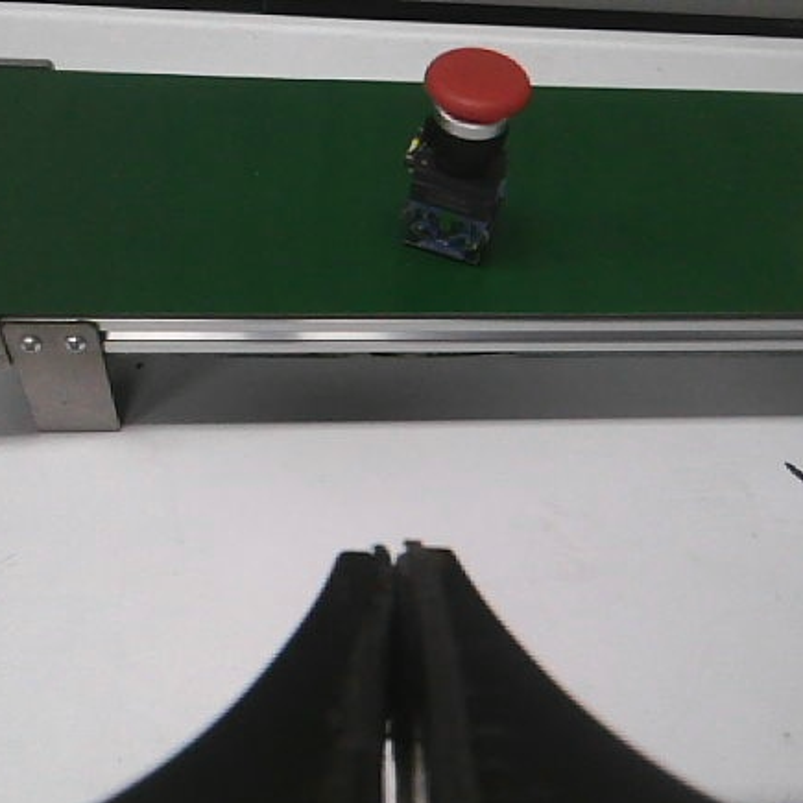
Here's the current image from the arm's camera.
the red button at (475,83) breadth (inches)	1.5
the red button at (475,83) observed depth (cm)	31.7
